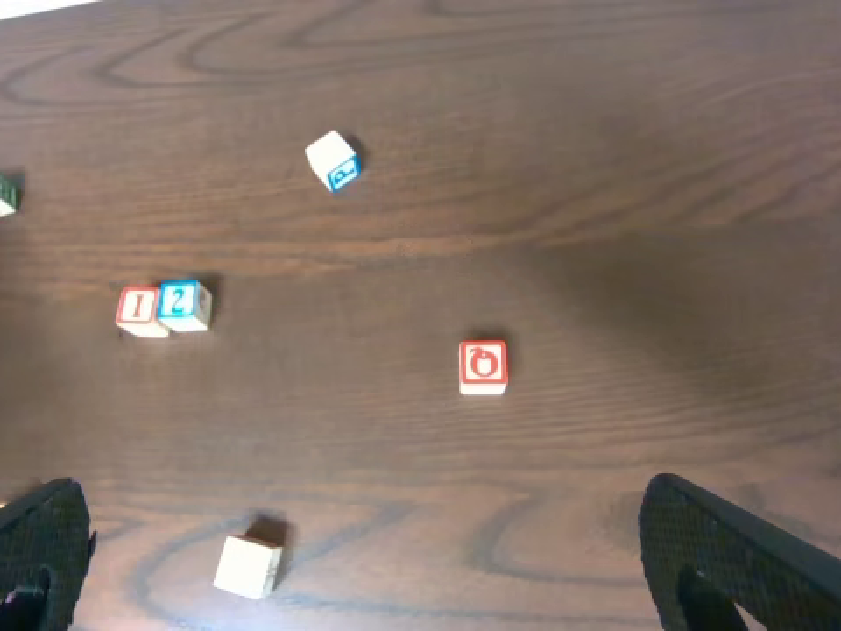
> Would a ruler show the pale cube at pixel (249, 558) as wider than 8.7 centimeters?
no
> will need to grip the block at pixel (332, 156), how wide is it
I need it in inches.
about 1.4 inches
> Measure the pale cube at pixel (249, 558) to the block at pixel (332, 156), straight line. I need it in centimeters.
about 29.7 centimeters
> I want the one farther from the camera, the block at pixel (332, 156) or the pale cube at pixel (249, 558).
the block
